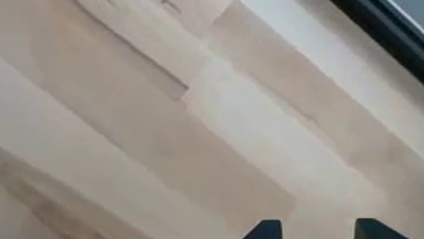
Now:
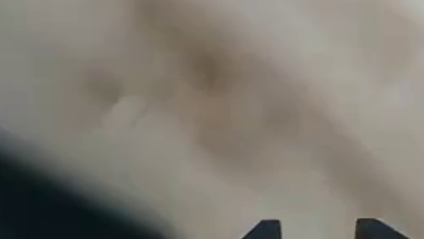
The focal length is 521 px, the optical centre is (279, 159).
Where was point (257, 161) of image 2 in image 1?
out of view
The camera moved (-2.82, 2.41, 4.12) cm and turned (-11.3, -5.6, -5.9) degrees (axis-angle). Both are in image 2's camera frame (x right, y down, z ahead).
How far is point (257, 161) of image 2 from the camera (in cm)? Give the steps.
Same point in image 1: out of view, so can't triangulate
Depth ~ 25.2 cm
